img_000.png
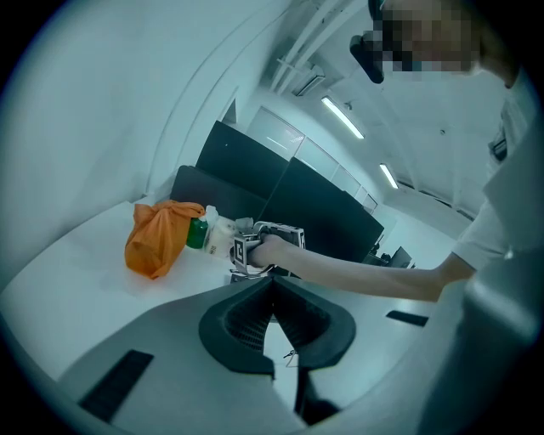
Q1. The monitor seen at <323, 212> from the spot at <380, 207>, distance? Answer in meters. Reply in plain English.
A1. Close to 5.290 m.

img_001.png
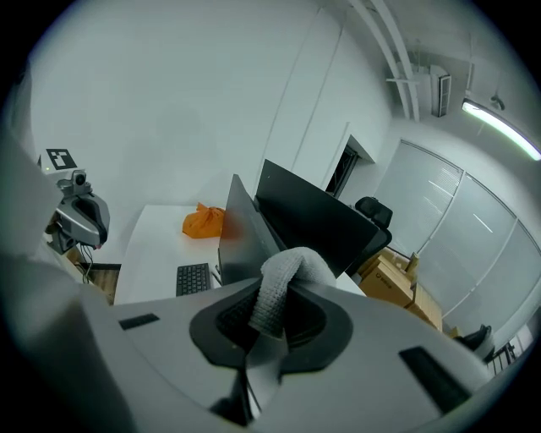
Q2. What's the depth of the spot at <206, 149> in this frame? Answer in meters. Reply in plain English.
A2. Depth: 0.731 m.

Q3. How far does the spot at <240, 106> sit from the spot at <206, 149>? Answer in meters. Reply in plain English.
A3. Estimated: 0.358 m.

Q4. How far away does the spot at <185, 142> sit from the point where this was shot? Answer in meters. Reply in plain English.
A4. It's about 0.641 m away.

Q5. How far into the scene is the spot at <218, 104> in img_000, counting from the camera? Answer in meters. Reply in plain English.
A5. It's roughly 0.948 m from the lens.

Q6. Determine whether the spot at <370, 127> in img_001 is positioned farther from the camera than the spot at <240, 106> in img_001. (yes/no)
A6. Yes

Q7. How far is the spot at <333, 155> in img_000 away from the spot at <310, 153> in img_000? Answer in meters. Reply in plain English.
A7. ~0.691 m

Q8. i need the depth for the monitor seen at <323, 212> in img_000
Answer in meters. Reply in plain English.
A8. It's roughly 0.413 m from the lens.

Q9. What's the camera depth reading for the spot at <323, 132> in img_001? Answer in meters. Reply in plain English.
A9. Approximately 1.052 m.

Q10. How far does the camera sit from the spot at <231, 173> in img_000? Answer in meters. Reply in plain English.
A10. I'd estimate 0.559 m.

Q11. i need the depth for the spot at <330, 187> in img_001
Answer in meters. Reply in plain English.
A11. 2.140 m, roughly.

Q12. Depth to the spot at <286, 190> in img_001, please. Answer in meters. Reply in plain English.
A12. About 0.543 m from the camera.

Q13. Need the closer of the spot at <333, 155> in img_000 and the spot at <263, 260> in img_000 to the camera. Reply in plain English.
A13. It's the spot at <263, 260> in img_000.

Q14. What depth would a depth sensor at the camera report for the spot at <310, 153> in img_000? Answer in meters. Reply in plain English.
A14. About 2.817 m.

